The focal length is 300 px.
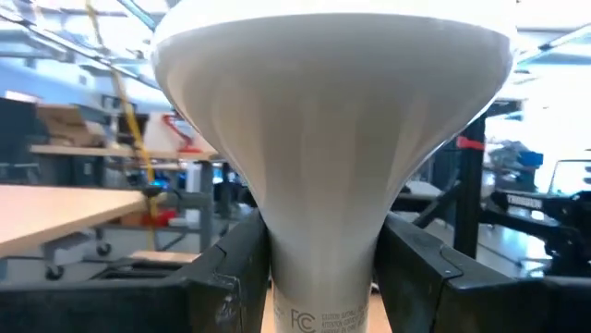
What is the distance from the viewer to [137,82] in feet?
12.391

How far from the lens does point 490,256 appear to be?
2.955m

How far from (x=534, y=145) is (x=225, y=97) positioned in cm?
481.7

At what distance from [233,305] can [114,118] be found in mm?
2643

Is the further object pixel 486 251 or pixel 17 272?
pixel 486 251

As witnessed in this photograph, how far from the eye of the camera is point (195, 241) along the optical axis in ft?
8.093

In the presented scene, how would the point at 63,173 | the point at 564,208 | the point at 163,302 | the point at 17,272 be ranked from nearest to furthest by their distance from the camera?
the point at 163,302, the point at 564,208, the point at 17,272, the point at 63,173

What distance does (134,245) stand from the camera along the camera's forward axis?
102.72 inches

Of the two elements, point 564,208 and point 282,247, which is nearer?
point 282,247

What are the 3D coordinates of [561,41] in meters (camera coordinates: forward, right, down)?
(3.640, 3.240, -1.572)

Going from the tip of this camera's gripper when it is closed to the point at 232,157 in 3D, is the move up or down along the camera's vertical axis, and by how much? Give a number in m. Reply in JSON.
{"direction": "up", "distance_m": 0.022}

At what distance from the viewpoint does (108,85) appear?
12.972 feet

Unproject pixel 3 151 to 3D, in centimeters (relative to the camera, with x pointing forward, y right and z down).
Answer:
(264.9, -263.5, -16.2)

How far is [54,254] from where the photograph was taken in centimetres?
225.6

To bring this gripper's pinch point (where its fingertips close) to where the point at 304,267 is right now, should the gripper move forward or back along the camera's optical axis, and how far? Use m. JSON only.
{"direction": "back", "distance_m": 0.024}

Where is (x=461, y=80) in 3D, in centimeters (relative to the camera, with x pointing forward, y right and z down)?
(6.0, 3.3, -1.8)

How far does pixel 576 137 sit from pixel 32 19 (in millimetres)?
6642

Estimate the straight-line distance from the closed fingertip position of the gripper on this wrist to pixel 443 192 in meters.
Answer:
0.572

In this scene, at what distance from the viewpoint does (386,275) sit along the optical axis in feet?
0.286

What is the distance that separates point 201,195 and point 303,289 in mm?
2375

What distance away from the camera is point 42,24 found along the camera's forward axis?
359.5 cm

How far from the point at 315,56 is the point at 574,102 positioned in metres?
4.953

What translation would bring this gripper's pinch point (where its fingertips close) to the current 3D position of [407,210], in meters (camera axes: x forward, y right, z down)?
(0.847, 0.341, 0.112)

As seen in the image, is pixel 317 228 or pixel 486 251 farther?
pixel 486 251

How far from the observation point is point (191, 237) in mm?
2488

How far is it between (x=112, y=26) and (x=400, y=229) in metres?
4.659

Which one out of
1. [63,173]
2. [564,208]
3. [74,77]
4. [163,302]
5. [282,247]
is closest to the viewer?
[163,302]
